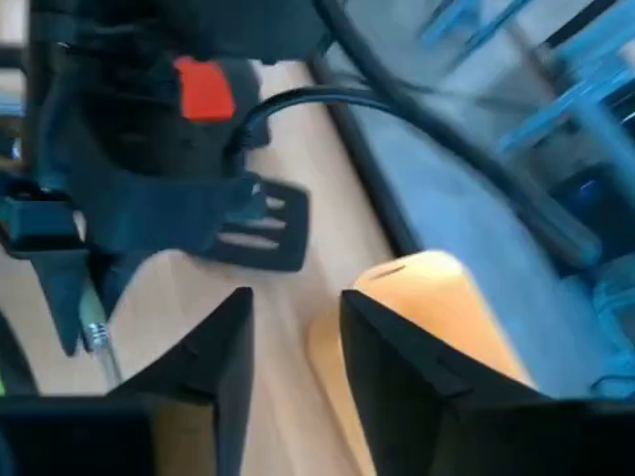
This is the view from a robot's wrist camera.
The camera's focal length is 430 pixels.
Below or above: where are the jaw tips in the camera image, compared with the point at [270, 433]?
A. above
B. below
A
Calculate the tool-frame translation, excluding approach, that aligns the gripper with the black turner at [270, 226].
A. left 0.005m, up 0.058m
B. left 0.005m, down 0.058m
B
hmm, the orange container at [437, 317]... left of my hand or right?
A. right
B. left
A
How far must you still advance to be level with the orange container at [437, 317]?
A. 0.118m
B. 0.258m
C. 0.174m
B
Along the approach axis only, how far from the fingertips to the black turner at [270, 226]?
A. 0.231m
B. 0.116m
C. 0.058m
A
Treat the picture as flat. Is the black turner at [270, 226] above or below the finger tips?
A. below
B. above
B
